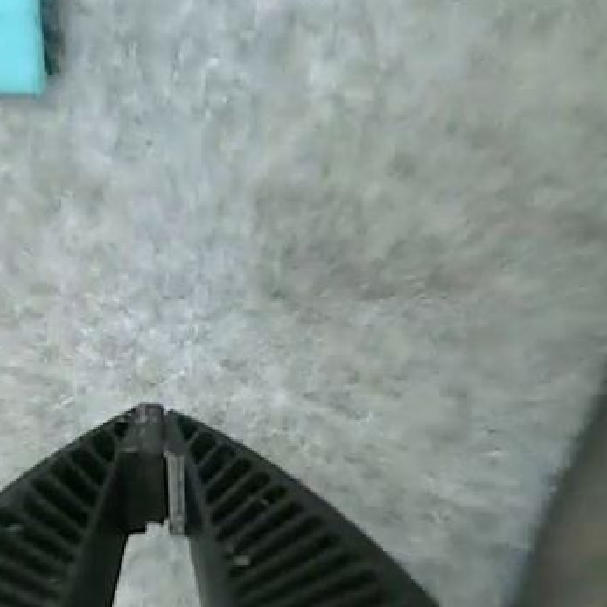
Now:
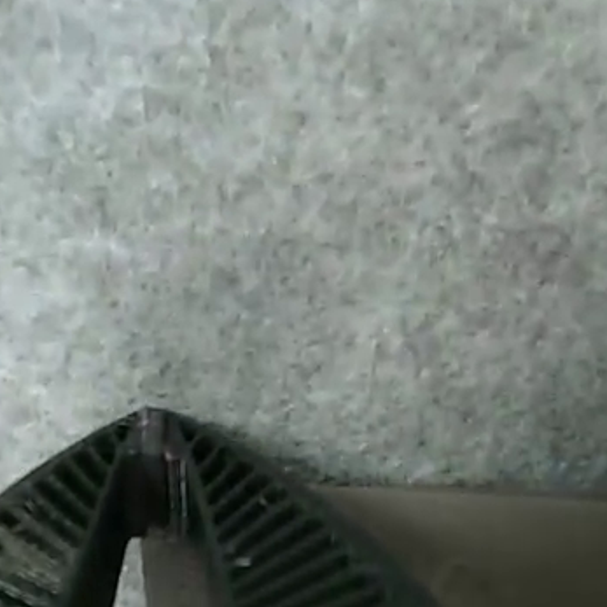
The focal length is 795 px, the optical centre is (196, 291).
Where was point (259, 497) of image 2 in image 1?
on the gripper
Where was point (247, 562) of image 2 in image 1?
on the gripper
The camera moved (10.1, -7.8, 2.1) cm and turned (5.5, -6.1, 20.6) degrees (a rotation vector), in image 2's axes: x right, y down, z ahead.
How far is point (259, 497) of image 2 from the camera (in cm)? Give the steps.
Match in image 1: it moves with the camera, so can't triangulate
Estimated depth ≈ 9.9 cm
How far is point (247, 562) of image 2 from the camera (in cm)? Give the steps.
Match in image 1: it moves with the camera, so can't triangulate
Estimated depth ≈ 8.9 cm
